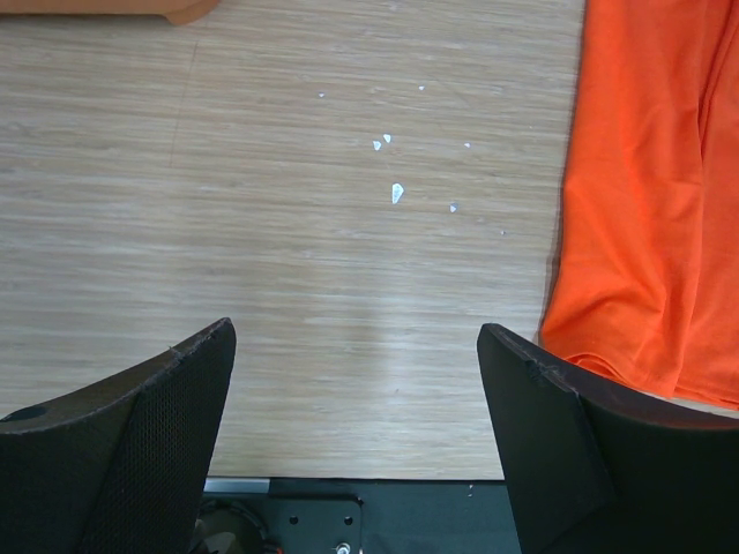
<question>Is the orange cloth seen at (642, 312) found on the right side of the jaws from the camera's view?
Options: No | Yes</question>
<answer>Yes</answer>
<question>How far must the jaws travel forward to reach the level of the orange cloth?
Options: 0.123 m | 0.068 m | 0.038 m | 0.021 m</question>
<answer>0.123 m</answer>
